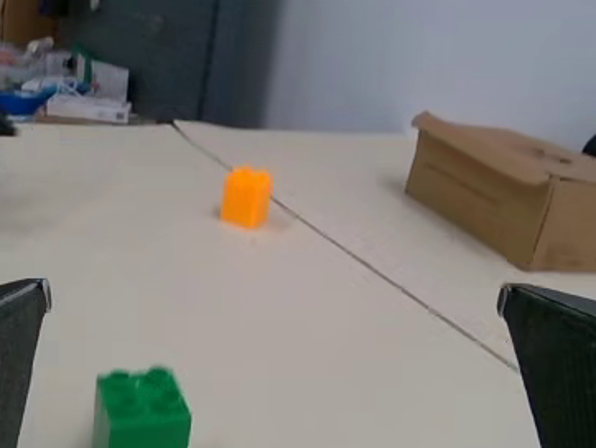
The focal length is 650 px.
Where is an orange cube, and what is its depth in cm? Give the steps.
Location: (249, 188)
Edge pixels: (241, 225), (252, 170)
Size in pixels = √((252 − 241)² + (225 − 170)²) = 56 px
Real size ≈ 4.5 cm
Distance = focal length × real size / size in pixels = 650 × 4.5 / 56 = 52.2 cm
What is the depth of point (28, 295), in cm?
9.3
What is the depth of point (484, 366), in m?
0.371
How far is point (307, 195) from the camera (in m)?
0.633
